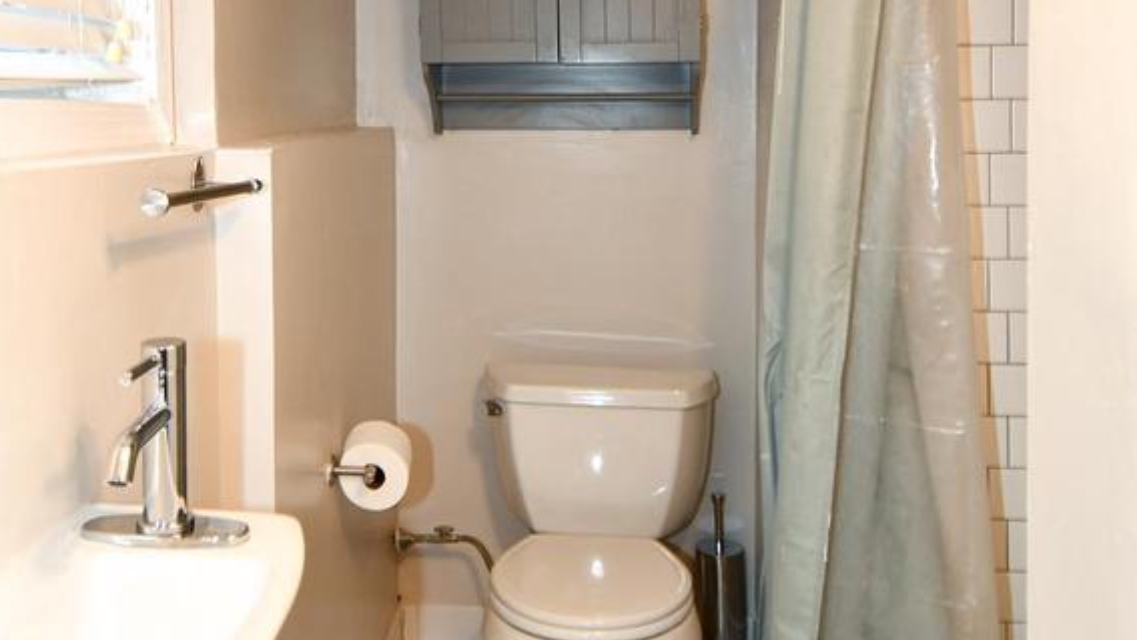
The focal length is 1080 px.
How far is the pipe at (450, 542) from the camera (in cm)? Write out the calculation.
Edges: (395, 535), (492, 554)
True size ≈ 22.6 cm
Apparent size = √((492 - 395)² + (554 - 535)²) = 99 px
Distance = focal length × true size / apparent size = 1080 × 22.6 / 99 = 246.5 cm
